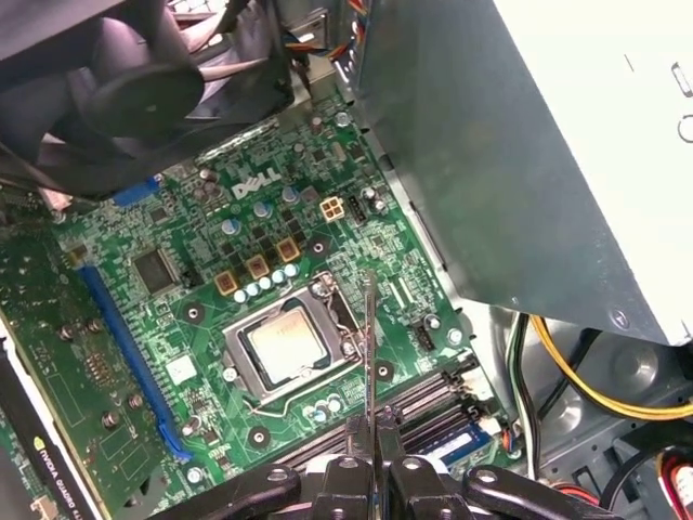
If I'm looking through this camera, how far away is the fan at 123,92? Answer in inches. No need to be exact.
5 inches
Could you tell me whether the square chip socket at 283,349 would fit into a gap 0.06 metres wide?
Yes
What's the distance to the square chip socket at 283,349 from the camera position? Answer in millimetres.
224 millimetres
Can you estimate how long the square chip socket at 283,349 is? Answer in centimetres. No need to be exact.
7 centimetres
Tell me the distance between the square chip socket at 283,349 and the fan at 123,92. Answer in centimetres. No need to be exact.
14 centimetres
